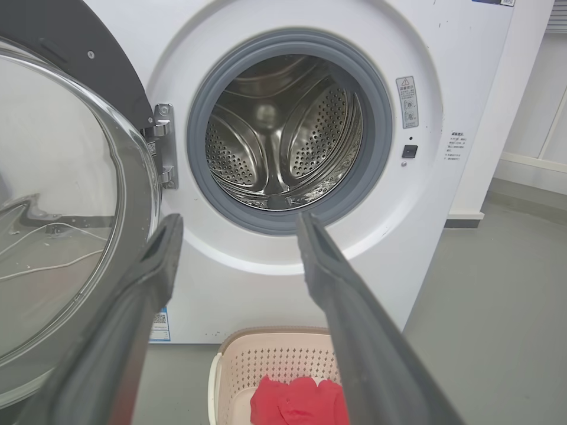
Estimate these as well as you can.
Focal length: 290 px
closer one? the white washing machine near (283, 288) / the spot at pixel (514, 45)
The white washing machine near (283, 288)
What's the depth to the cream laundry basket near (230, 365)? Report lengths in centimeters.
54.2 centimeters
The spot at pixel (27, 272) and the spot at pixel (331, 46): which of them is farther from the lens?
The spot at pixel (331, 46)
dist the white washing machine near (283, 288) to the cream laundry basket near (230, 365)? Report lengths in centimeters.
17.7 centimeters
